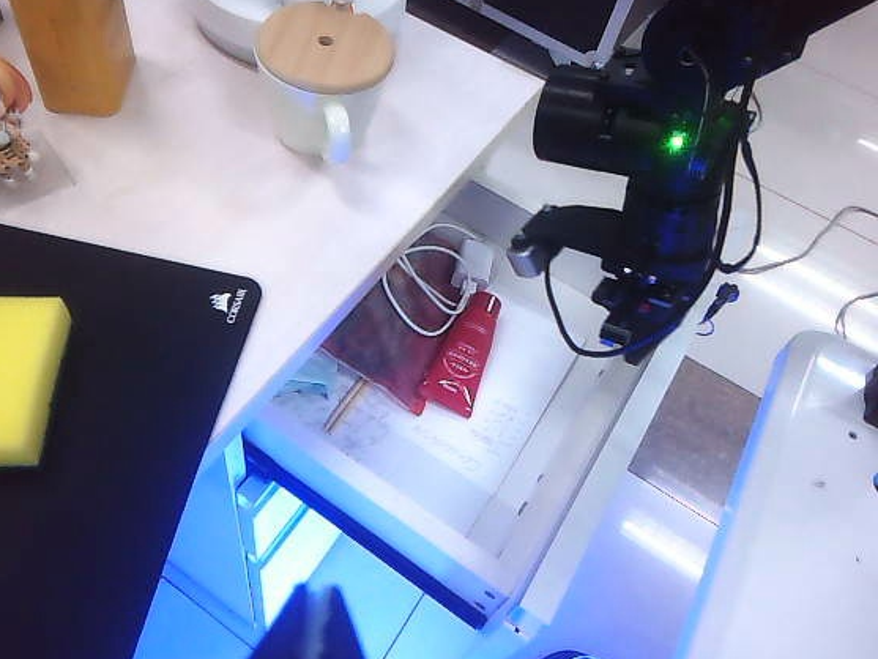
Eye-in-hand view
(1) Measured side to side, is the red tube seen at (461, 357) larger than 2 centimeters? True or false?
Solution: True.
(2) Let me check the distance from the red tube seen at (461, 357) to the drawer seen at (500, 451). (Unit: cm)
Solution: 9.2
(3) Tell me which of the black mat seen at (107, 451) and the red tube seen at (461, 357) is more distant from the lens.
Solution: red tube
